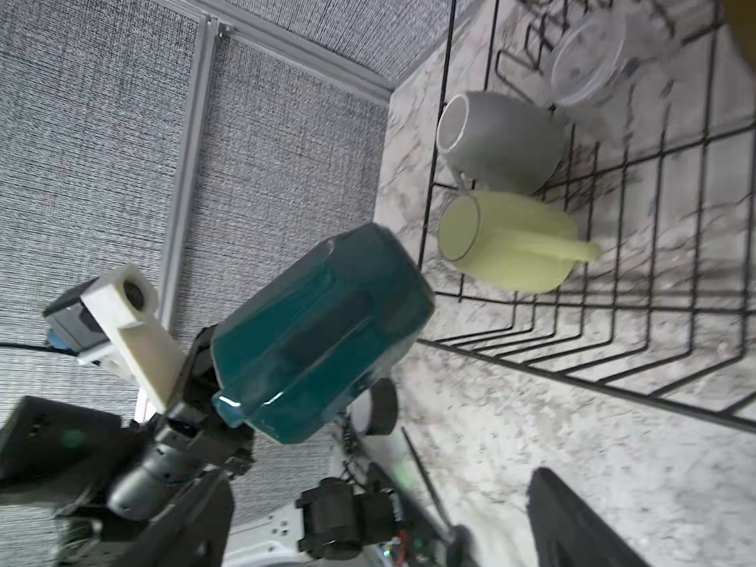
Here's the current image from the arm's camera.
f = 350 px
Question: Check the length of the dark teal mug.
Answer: approx. 4.6 inches

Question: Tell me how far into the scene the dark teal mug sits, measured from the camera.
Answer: approx. 6.4 inches

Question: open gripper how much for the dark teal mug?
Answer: approx. 2.7 inches

